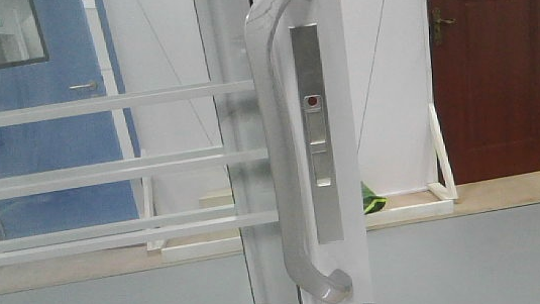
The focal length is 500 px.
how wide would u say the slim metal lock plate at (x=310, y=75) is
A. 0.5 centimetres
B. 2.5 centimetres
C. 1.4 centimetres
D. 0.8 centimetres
B
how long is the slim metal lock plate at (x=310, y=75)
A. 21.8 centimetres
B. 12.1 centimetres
A
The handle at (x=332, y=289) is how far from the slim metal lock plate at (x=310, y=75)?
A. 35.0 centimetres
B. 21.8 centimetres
B
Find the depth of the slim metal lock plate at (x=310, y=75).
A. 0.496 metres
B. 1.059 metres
A
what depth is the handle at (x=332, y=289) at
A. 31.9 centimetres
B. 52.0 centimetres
B
